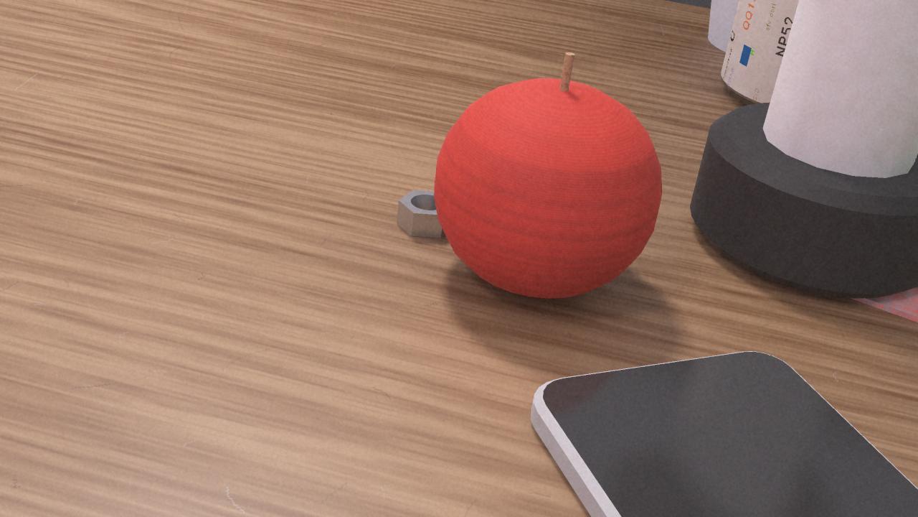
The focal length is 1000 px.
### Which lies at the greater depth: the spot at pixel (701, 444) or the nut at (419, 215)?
The nut at (419, 215).

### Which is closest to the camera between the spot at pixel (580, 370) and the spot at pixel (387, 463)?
The spot at pixel (387, 463).

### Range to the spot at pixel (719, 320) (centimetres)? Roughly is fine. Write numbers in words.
Twenty-nine centimetres.

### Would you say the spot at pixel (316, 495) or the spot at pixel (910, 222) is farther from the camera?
The spot at pixel (910, 222).

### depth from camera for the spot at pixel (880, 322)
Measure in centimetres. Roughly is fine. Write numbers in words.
Thirty centimetres.

